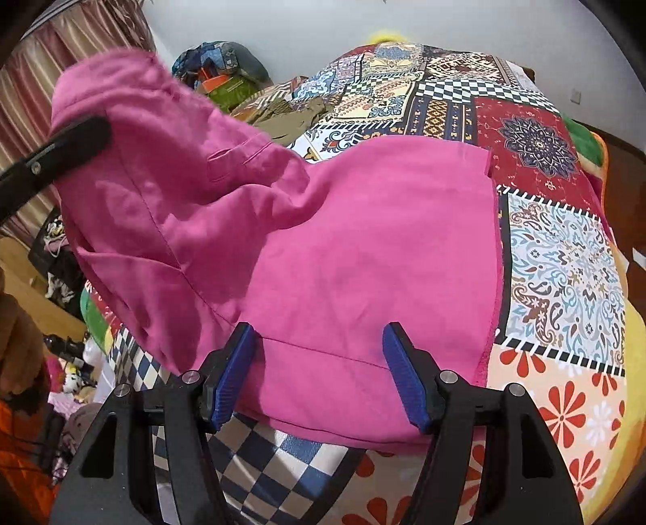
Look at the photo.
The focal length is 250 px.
Locate the pink pants and estimate the distance from the camera (centimeters). -> 363,263, 13.2cm
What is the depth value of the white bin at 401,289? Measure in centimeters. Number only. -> Not in frame
